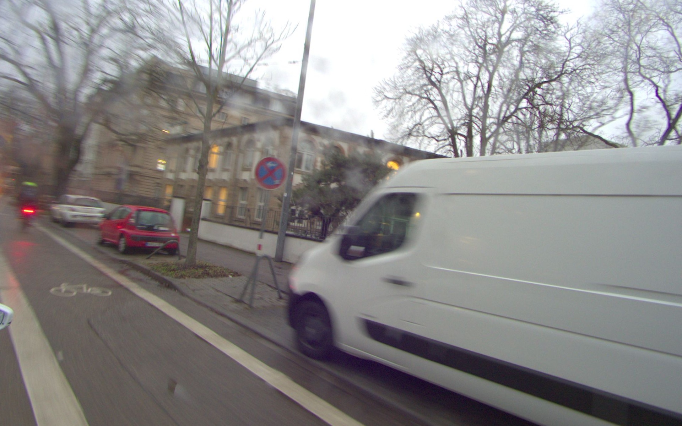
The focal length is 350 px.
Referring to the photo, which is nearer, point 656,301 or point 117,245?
point 656,301

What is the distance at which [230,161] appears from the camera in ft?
91.1

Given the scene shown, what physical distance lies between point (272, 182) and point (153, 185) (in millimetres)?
44894

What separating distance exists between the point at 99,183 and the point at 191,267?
56605mm

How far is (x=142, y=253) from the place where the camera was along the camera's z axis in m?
11.2

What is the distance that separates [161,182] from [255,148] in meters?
16.9

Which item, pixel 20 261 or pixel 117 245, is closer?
pixel 20 261

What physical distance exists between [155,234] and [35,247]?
9.36 ft

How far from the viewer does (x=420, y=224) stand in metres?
3.47

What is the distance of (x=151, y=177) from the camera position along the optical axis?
4459 centimetres

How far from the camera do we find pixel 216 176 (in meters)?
29.2

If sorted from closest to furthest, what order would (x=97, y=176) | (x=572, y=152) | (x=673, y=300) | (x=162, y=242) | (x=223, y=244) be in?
(x=673, y=300), (x=572, y=152), (x=162, y=242), (x=223, y=244), (x=97, y=176)

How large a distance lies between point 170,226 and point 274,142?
45.7ft

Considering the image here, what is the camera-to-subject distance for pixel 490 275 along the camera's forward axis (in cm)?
301

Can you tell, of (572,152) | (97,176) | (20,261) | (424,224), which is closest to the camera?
(572,152)

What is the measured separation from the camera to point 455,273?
126 inches

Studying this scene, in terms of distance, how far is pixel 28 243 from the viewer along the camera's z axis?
32.7 feet

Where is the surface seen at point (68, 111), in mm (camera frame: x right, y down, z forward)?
(-16224, -6330, 20736)

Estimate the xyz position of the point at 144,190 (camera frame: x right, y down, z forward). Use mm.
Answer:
(-25121, -3874, 44396)

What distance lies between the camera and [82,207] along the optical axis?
16461 millimetres

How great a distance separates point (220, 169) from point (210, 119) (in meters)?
21.4

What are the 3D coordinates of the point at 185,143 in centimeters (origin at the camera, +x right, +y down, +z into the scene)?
(-1521, -734, 3395)

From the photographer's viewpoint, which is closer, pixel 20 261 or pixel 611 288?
pixel 611 288
